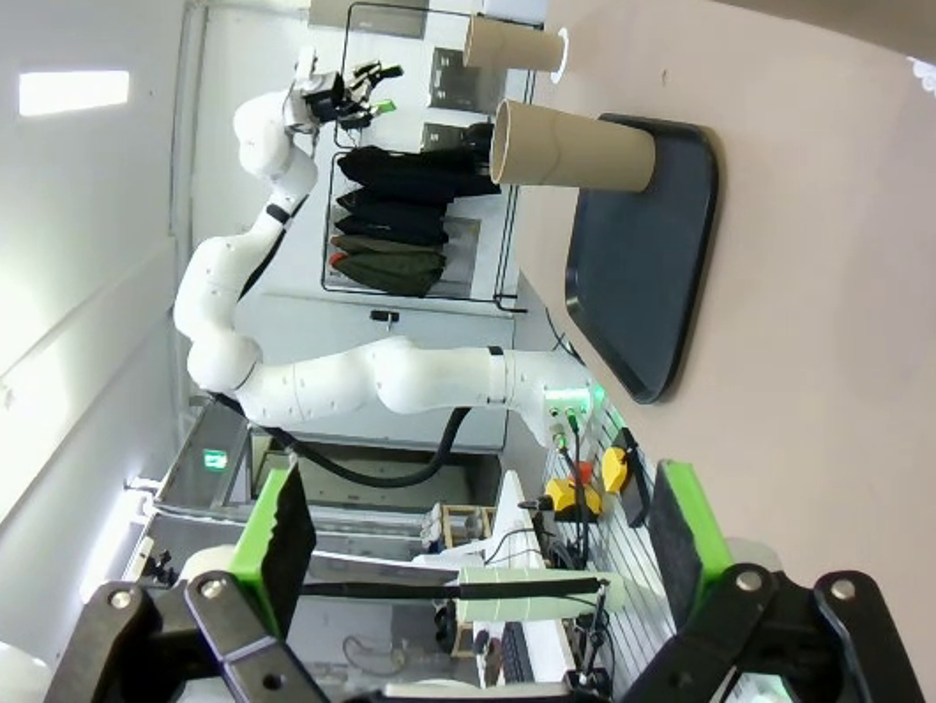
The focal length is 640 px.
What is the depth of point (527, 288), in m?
4.500
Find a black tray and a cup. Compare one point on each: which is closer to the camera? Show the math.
Black tray: pixel (640, 244), depth: about 65.5 cm
Cup: pixel (541, 145), depth: about 59.2 cm
Compare the depths: 59.2 < 65.5
Answer: cup
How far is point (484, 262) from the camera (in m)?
4.631
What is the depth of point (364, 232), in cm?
434.8
